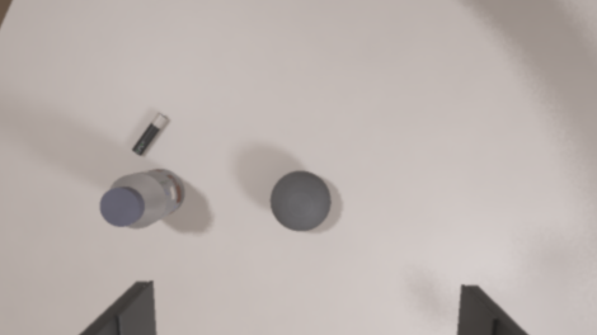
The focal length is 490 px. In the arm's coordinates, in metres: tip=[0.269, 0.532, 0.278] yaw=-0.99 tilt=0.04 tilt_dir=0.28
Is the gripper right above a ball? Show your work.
Ball: pixel (300, 201)
Spot straight below the gripper: (304, 194)
Error right in the image ≈ -0.004 m
Error up in the image ≈ -0.006 m
Image right, in the arm's axes = (cos(yaw), sin(yaw)) = (cos(-0.99), sin(-0.99)) = (0.549, -0.836)
Image up, in the arm's axes = (-sin(yaw), cos(yaw)) = (0.836, 0.549)
Move = error right * image right + error up * image up = -0.004 * (0.549, -0.836) + (-0.006) * (0.836, 0.549) = (-0.007, 0.000) m
New position = tip + move = (0.269, 0.532) + (-0.007, 0.000) = (0.262, 0.532) m
Distance to move = sqrt((-0.007)^2 + 0.000^2) = 0.007 m
Lined up (within 0.02 m)? 0.007 < 0.02, so yes
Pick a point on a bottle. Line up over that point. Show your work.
Bottle: pixel (142, 198)
Spot straight below the gripper: (304, 194)
Error right in the image ≈ -0.126 m
Error up in the image ≈ -0.001 m
Image right, in the arm's axes = (cos(yaw), sin(yaw)) = (cos(-0.99), sin(-0.99)) = (0.549, -0.836)
Image up, in the arm's axes = (-sin(yaw), cos(yaw)) = (0.836, 0.549)
Move = error right * image right + error up * image up = -0.126 * (0.549, -0.836) + (-0.001) * (0.836, 0.549) = (-0.070, 0.105) m
New position = tip + move = (0.269, 0.532) + (-0.070, 0.105) = (0.199, 0.637) m
Distance to move = sqrt((-0.070)^2 + 0.105^2) = 0.126 m
Lined up before the move (within 0.02 m)? 0.126 >= 0.02, so no
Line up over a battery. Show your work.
Battery: pixel (149, 133)
Spot straight below the gripper: (304, 194)
Error right in the image ≈ -0.146 m
Error up in the image ≈ 0.049 m
Image right, in the arm's axes = (cos(yaw), sin(yaw)) = (cos(-0.99), sin(-0.99)) = (0.549, -0.836)
Image up, in the arm's axes = (-sin(yaw), cos(yaw)) = (0.836, 0.549)
Move = error right * image right + error up * image up = -0.146 * (0.549, -0.836) + 0.049 * (0.836, 0.549) = (-0.039, 0.149) m
New position = tip + move = (0.269, 0.532) + (-0.039, 0.149) = (0.230, 0.681) m
Distance to move = sqrt((-0.039)^2 + 0.149^2) = 0.154 m
Lined up before the move (within 0.02 m)? 0.154 >= 0.02, so no
